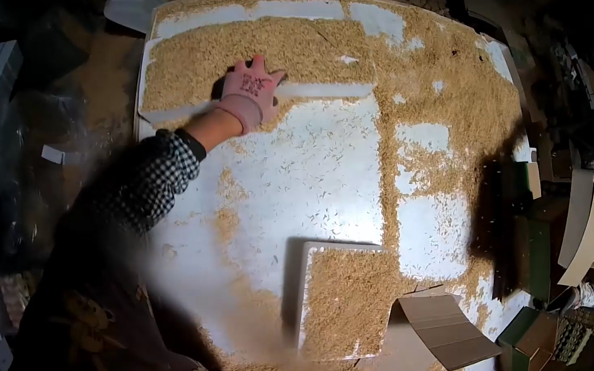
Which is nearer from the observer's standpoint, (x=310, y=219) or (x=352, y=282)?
(x=352, y=282)

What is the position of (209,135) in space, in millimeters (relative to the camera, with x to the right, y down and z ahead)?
(-120, -70, 326)

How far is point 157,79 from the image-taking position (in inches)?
15.45

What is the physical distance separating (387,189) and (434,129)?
0.699 ft

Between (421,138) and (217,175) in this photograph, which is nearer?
(217,175)

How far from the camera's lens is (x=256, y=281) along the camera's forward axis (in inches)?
18.71

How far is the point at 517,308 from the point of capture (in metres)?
0.562

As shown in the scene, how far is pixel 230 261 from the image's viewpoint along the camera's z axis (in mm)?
470

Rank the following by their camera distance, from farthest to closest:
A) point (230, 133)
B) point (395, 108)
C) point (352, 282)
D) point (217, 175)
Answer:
point (395, 108), point (217, 175), point (352, 282), point (230, 133)

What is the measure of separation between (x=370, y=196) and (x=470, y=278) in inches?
15.57

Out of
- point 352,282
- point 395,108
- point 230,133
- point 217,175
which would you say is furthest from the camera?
point 395,108

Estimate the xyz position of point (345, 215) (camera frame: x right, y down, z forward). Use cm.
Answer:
(10.0, 6.1, 50.6)

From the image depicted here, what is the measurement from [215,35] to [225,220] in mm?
364

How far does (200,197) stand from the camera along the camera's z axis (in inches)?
18.53

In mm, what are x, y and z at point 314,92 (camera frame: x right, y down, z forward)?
(34, -196, 502)

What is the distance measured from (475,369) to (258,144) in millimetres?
983

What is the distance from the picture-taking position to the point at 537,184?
0.557 m

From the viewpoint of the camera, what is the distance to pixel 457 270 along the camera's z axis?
53.2 centimetres

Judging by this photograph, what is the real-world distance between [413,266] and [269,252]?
330 mm

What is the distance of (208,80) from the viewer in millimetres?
411

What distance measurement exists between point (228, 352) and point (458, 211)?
65.2cm

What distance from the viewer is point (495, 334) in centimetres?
54.3

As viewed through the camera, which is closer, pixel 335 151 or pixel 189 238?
pixel 189 238
